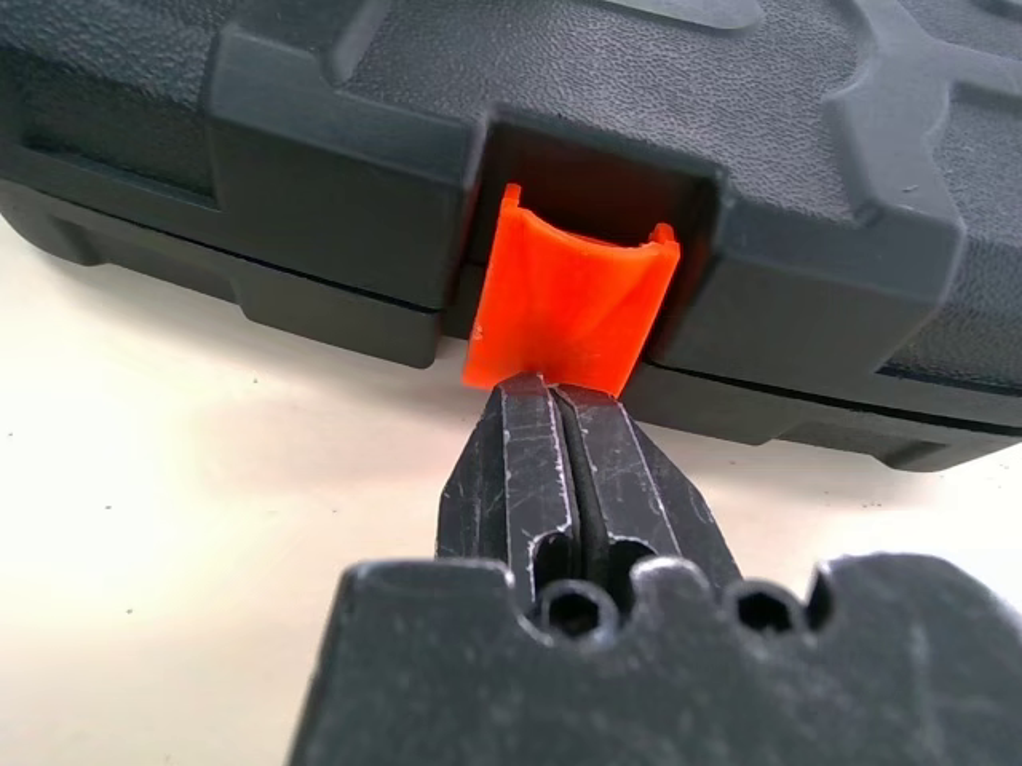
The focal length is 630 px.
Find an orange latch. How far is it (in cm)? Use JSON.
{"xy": [569, 304], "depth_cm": 8.8}
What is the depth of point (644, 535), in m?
0.061
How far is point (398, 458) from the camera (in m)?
0.123
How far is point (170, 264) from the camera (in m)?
0.121
